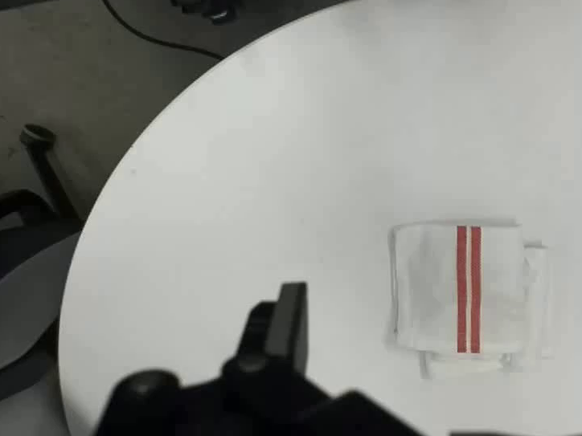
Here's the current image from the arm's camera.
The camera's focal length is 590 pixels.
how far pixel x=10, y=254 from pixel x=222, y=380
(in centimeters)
About 97.2 cm.
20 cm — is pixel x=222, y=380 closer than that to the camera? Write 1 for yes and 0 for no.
1
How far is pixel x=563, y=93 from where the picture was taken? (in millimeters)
Close to 566 mm.
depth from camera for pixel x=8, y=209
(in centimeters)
It's roughly 105.7 cm from the lens.
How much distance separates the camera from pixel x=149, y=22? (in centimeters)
Approximately 141.7 cm.
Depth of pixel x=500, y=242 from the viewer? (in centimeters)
Roughly 57.9 cm from the viewpoint.
